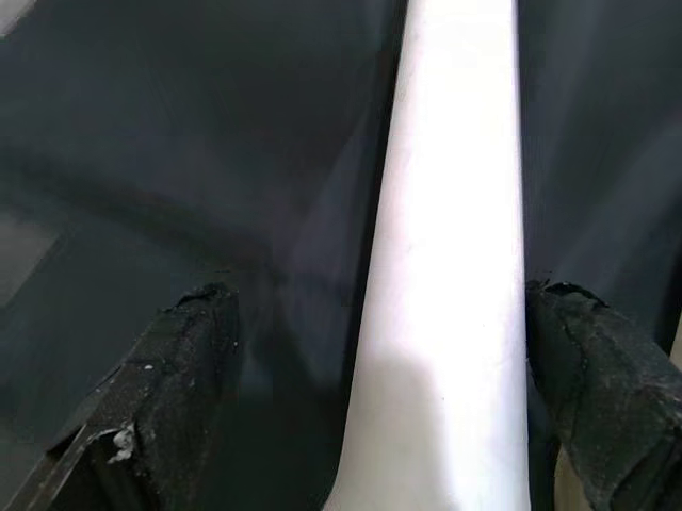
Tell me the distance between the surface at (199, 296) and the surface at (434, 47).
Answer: About 0.093 meters
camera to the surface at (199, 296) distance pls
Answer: About 0.092 meters
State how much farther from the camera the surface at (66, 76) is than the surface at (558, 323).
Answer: About 0.048 meters
